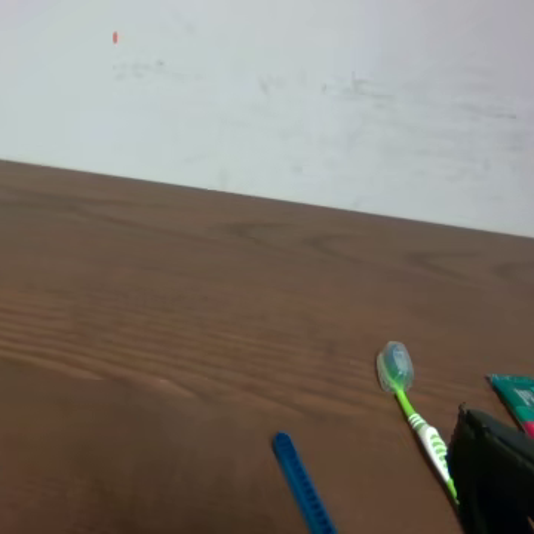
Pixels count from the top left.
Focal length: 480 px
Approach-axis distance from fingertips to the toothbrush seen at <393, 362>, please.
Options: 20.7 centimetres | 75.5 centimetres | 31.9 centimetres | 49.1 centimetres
20.7 centimetres

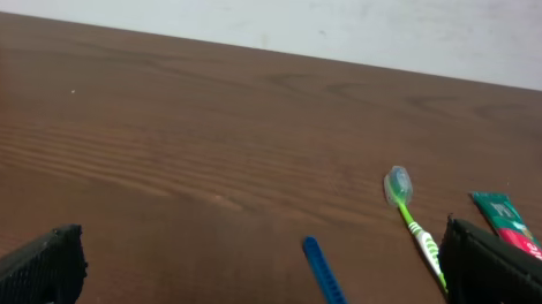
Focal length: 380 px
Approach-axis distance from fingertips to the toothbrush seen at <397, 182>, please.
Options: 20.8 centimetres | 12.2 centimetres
20.8 centimetres

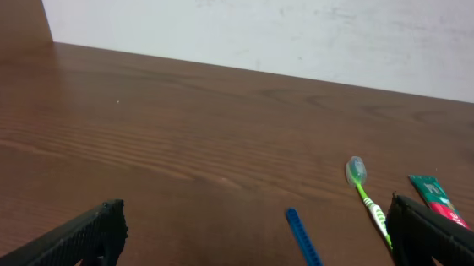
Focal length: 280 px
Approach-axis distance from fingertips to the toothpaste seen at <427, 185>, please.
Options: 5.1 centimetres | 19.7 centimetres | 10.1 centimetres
19.7 centimetres

